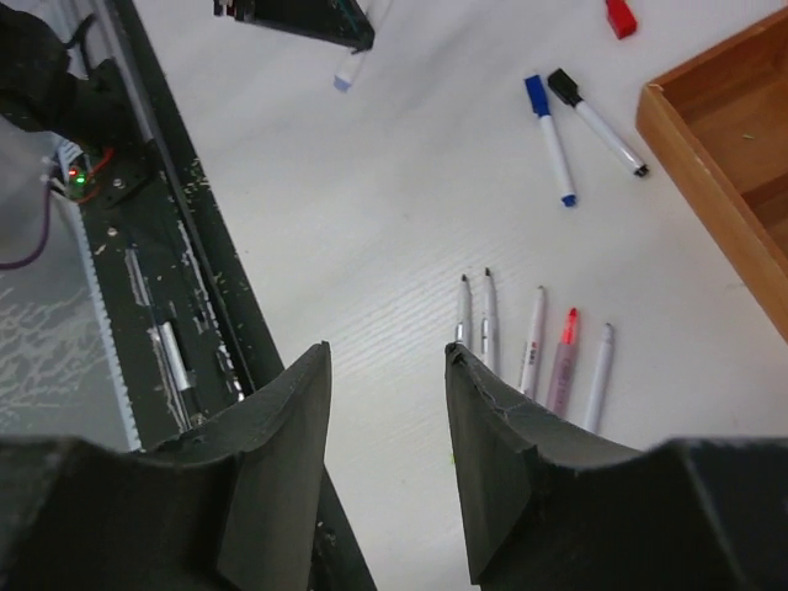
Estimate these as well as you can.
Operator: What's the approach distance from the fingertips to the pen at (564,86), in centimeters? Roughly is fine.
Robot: about 26 cm
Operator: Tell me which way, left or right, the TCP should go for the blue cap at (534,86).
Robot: right
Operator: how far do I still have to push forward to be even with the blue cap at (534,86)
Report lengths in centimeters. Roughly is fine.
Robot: about 27 cm
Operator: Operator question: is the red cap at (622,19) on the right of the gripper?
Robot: yep
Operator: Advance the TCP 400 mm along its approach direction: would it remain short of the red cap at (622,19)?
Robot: nope
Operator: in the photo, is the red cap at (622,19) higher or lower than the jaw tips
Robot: higher
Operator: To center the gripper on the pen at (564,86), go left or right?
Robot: right
